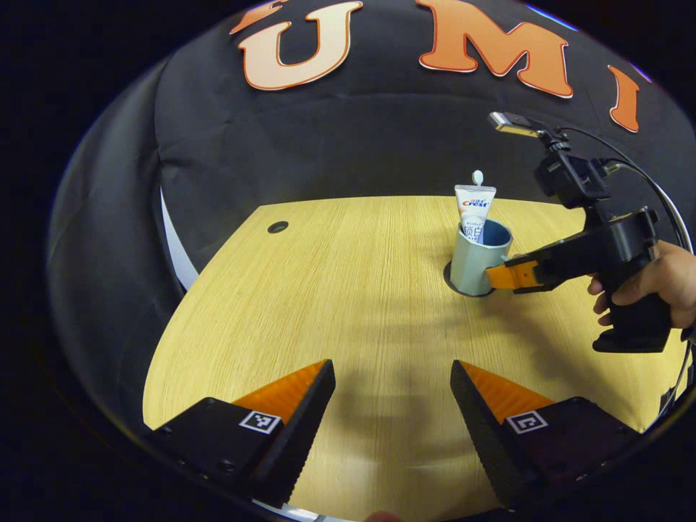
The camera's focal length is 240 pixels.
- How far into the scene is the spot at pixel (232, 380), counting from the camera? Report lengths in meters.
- I'd say 0.221 meters.
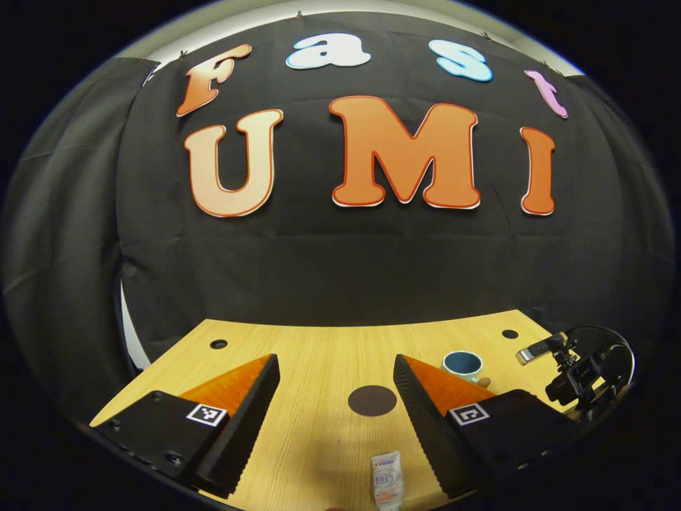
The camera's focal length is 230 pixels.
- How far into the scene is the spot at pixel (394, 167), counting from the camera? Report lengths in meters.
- I'd say 0.475 meters.
